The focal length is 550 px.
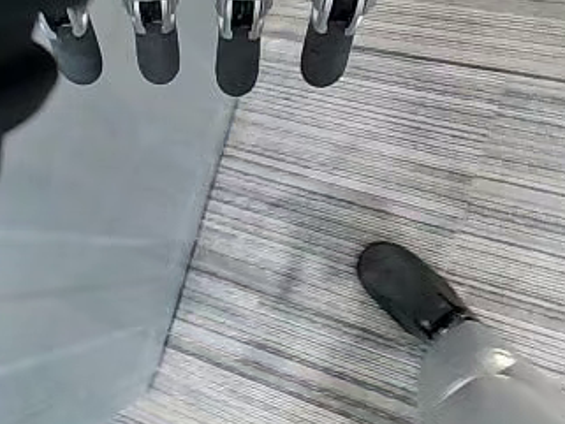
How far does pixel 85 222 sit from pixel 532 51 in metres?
0.497

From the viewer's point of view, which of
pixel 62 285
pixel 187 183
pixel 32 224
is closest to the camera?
pixel 32 224

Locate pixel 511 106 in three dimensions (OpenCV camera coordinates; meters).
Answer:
(0.234, -0.111, 0.626)

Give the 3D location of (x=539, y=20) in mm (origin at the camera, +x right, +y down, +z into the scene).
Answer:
(264, -201, 631)

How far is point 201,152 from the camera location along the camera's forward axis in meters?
0.585

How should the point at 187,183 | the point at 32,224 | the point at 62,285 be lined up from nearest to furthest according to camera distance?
1. the point at 32,224
2. the point at 62,285
3. the point at 187,183

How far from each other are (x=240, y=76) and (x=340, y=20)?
0.133 ft

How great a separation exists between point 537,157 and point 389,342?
0.243 m

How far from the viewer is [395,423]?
0.608 m

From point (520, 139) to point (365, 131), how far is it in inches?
6.05

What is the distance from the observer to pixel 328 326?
633 mm

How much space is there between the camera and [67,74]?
0.512ft

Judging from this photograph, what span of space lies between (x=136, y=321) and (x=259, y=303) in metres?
0.161

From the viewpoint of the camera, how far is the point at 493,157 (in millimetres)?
623

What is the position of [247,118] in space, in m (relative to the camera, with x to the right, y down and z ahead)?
(-0.044, -0.114, 0.678)

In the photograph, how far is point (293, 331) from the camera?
0.638 metres

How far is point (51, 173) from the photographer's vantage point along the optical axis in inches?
13.18

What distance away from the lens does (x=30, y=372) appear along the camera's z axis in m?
0.377

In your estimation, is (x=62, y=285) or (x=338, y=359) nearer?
(x=62, y=285)

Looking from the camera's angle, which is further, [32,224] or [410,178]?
[410,178]

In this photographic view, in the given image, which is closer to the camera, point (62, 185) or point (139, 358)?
point (62, 185)

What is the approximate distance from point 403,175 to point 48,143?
415mm

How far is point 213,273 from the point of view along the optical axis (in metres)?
0.663
